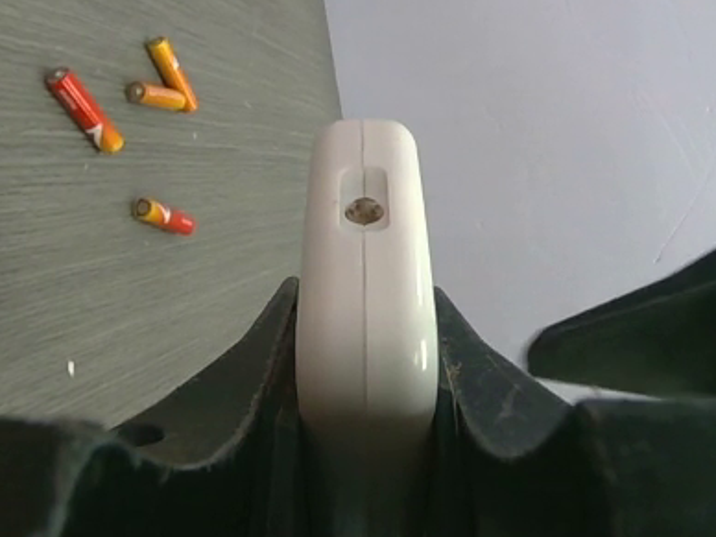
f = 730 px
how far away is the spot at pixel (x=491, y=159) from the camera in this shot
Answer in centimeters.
78.0 cm
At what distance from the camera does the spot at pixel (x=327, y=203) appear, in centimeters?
9.9 cm
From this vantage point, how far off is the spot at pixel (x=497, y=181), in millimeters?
781 mm
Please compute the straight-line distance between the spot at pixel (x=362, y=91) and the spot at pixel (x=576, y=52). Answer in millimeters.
236 mm
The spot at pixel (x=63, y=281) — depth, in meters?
0.282 m
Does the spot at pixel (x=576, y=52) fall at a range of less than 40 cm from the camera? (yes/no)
no
